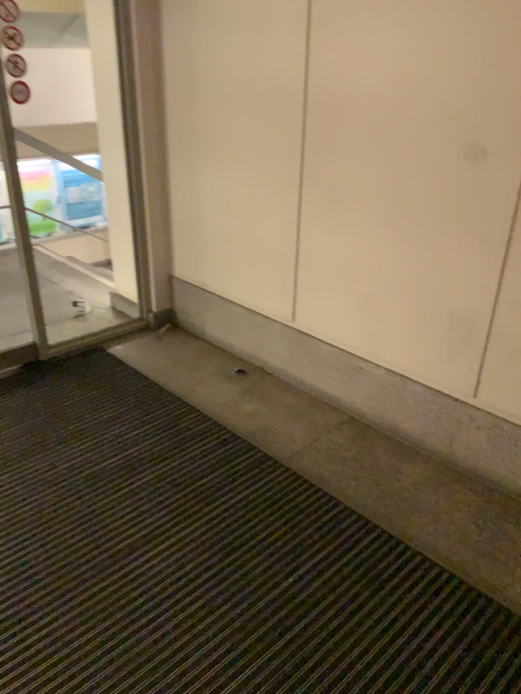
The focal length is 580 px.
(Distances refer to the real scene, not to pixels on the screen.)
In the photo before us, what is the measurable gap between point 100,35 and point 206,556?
2652 mm

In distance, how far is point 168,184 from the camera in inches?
121

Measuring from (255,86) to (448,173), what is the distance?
0.98m

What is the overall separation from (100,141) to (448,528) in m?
2.68

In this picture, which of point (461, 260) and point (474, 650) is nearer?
point (474, 650)

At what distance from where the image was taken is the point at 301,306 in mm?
2662

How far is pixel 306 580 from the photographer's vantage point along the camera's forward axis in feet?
5.81

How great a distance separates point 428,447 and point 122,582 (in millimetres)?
1285

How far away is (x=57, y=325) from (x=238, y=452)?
156 cm

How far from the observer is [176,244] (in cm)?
321

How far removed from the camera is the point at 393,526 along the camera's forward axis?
6.51 ft

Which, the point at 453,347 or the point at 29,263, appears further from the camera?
the point at 29,263

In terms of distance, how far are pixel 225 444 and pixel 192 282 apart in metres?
1.13

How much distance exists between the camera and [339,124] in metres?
2.20

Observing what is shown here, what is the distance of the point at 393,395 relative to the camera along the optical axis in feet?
7.86

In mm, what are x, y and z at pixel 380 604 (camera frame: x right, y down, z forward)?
(355, 782, 1697)

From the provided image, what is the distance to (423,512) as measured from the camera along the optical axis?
204 centimetres

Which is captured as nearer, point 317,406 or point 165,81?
point 317,406

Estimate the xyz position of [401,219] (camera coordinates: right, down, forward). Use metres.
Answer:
(0.52, -0.44, 2.12)

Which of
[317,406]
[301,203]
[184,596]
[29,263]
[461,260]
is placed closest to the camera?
[184,596]

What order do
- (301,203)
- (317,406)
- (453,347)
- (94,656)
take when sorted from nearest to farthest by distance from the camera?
(94,656) → (453,347) → (301,203) → (317,406)

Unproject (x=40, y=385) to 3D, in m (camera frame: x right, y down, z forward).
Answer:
(-1.06, 0.22, 2.80)

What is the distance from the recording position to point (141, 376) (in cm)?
289
